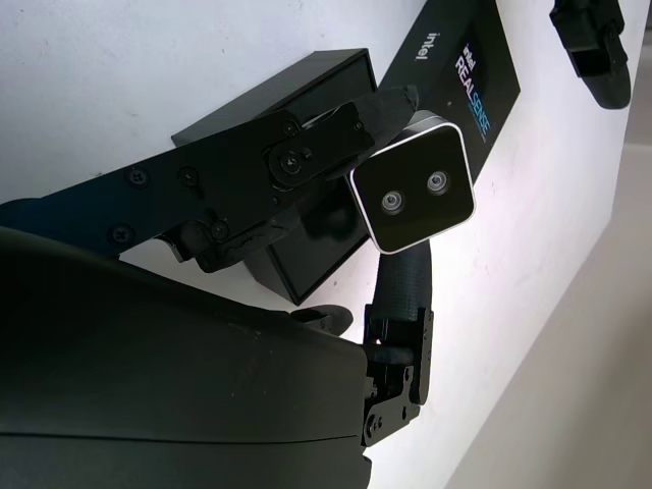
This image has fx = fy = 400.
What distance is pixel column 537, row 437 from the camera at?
The depth is 57 cm.
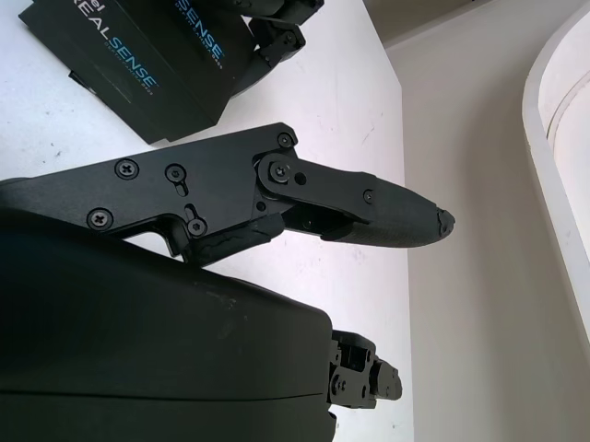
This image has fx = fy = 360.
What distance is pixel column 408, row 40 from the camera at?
The depth is 102 cm.
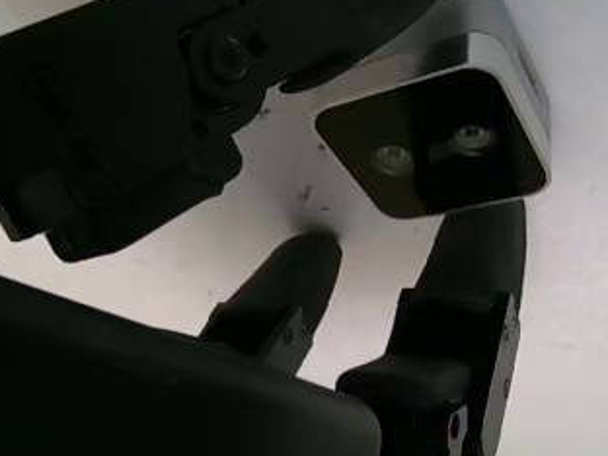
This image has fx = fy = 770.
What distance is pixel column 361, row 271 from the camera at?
The depth is 23 cm.
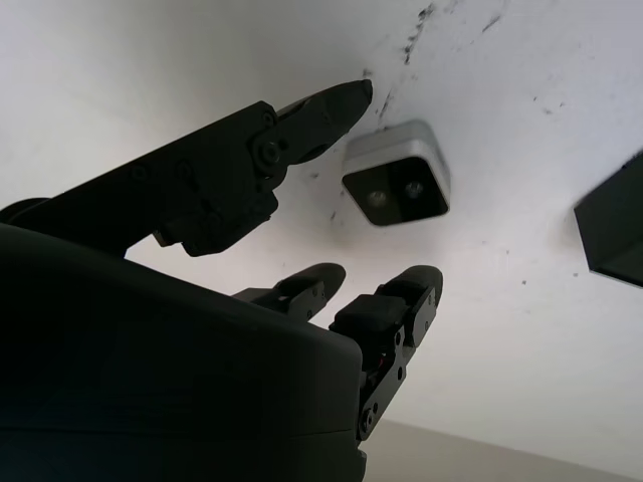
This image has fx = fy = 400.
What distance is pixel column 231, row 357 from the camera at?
The depth is 6 cm.
